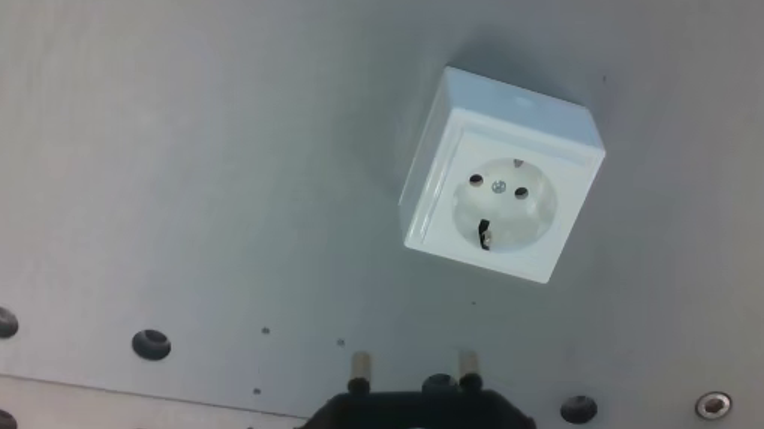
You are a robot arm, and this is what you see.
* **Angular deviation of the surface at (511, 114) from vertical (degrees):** 2
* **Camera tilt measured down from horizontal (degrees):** 64
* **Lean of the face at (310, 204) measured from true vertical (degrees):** 90
